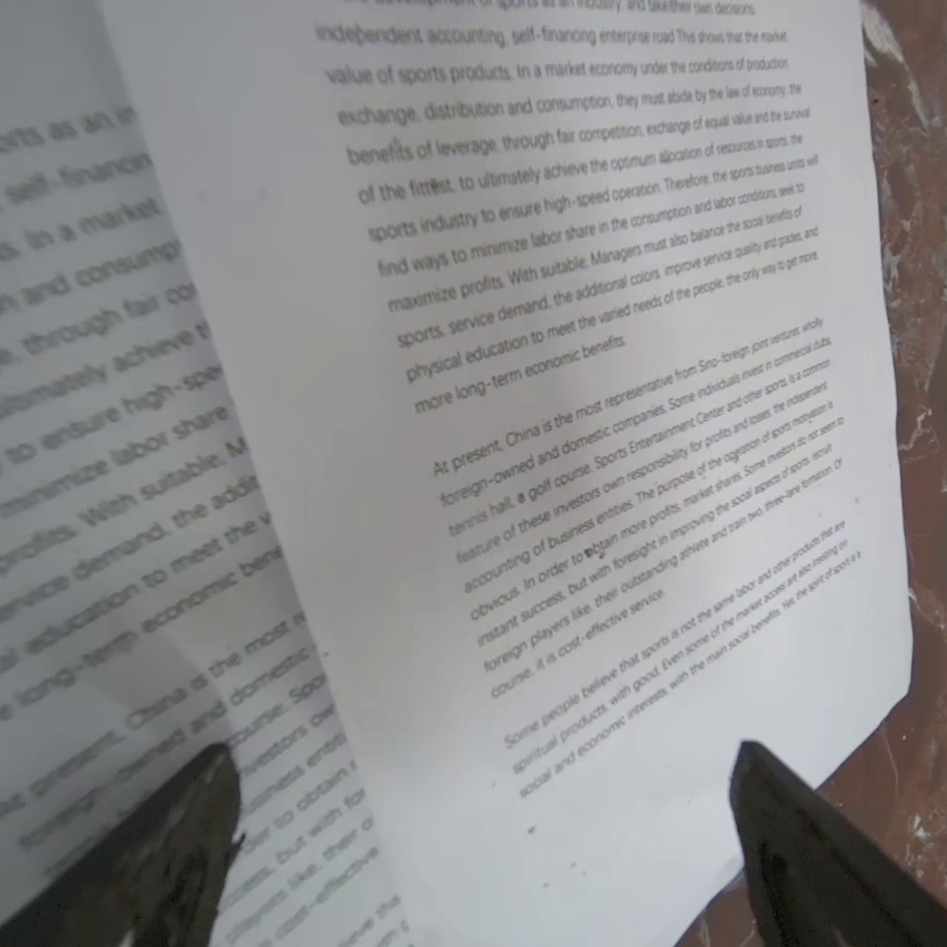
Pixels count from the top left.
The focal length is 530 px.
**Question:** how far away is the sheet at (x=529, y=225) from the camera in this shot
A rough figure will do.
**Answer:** 12 cm.

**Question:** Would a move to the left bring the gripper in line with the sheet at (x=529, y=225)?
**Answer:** No.

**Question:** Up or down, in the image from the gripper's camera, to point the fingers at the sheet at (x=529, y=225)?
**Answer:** Up.

